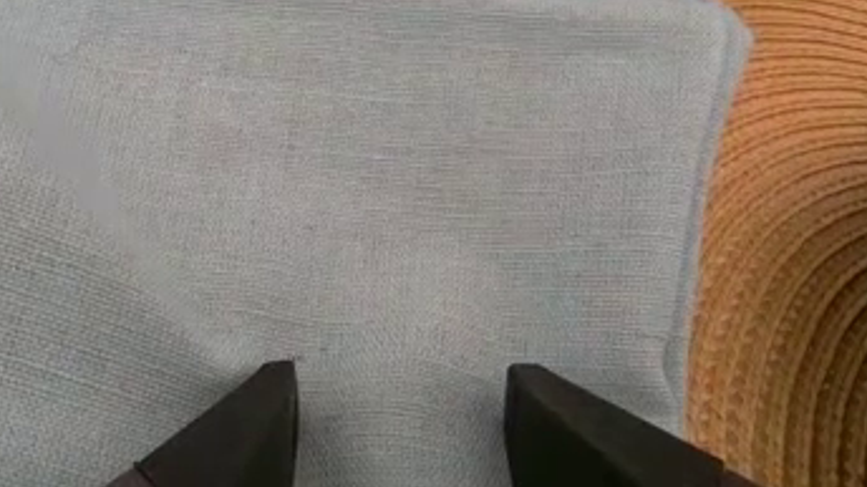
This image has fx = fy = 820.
- How far does the cloth at pixel column 54, row 107 lie from the point of view of this shot?
Options: 126 mm | 199 mm
- 126 mm
- The gripper should point straight at the cloth at pixel column 54, row 107. How far must it move in each in-plane direction?
Options: right: 52 mm, down: 36 mm | left: 52 mm, up: 36 mm | left: 52 mm, down: 36 mm | right: 52 mm, up: 36 mm
- left: 52 mm, up: 36 mm
